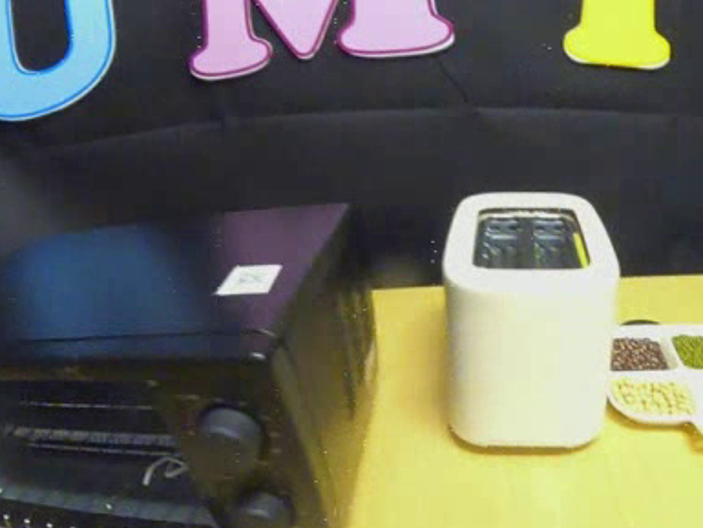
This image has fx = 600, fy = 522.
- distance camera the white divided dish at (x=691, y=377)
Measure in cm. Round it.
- about 44 cm
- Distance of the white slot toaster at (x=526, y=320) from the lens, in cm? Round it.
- about 39 cm
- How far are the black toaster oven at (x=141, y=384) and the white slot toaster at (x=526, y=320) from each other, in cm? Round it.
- about 25 cm
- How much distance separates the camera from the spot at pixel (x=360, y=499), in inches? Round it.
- about 16 in
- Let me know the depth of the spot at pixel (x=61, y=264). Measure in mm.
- about 450 mm
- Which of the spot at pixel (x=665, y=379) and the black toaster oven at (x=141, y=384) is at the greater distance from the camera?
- the spot at pixel (x=665, y=379)
